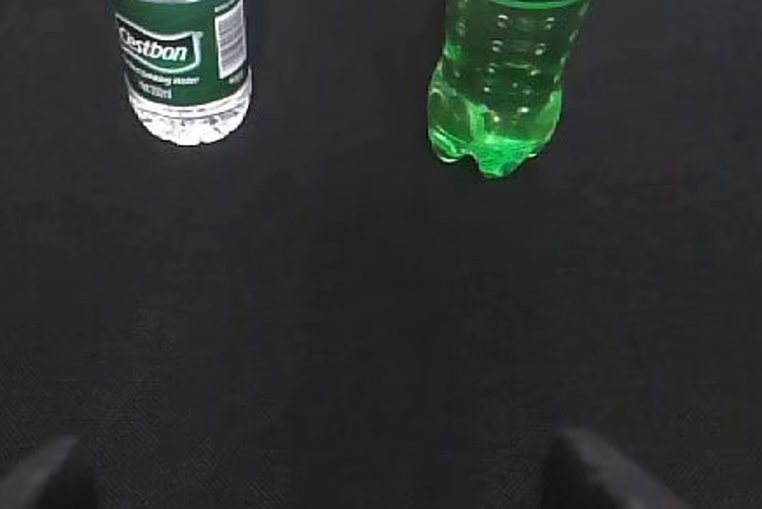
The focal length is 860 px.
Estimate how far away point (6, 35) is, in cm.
38.9
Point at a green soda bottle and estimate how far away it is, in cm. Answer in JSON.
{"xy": [514, 48], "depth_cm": 27.5}
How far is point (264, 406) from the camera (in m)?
0.268
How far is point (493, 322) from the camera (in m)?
0.291
